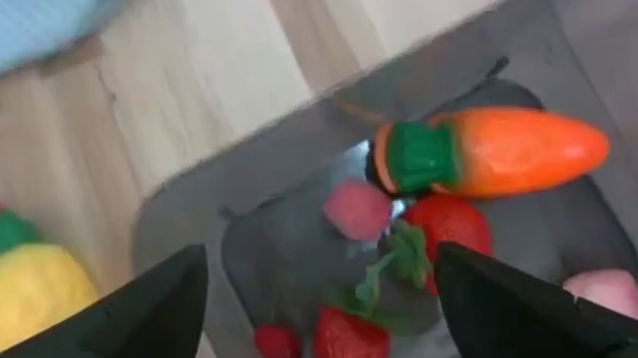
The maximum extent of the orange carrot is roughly 10.0 centimeters.
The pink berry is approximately 2.9 centimeters in width.
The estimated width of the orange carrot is 3.8 centimeters.
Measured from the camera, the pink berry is 19.5 centimeters away.
